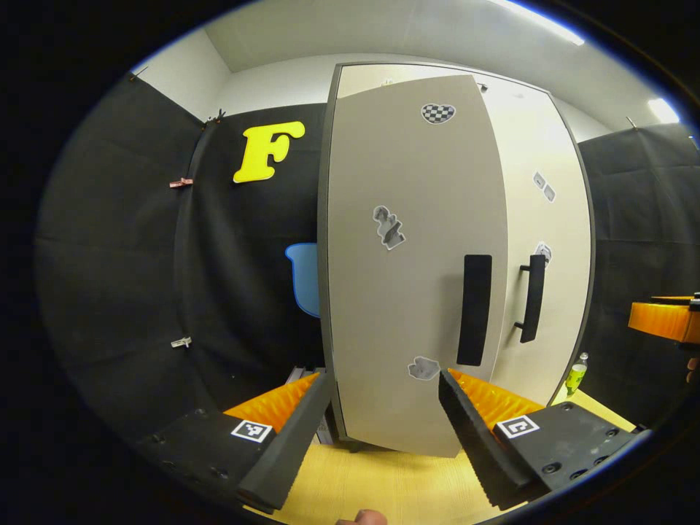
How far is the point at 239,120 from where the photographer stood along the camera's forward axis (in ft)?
2.788

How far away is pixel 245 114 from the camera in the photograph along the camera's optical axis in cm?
85.1

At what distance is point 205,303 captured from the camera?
829 mm

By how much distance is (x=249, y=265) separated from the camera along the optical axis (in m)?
0.882

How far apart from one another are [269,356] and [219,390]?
35.3cm

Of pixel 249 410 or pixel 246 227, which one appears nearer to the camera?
pixel 249 410

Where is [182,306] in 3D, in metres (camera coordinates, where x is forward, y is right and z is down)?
(0.779, -0.715, 0.202)

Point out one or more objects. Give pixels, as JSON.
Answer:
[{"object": "long black handle", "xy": [474, 310]}, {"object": "cabinet", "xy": [453, 255]}]

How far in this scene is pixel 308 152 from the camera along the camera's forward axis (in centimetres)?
87.2

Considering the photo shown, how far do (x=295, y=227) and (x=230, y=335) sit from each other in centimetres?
58.5

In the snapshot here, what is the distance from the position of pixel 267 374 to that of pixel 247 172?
3.254 feet

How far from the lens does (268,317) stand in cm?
89.3

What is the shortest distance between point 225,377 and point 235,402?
0.167m

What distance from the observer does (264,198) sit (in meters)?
0.880

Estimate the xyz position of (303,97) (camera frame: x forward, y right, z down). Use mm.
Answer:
(862, -267, -924)

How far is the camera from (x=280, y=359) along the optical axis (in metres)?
0.894

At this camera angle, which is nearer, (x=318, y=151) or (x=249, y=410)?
(x=249, y=410)
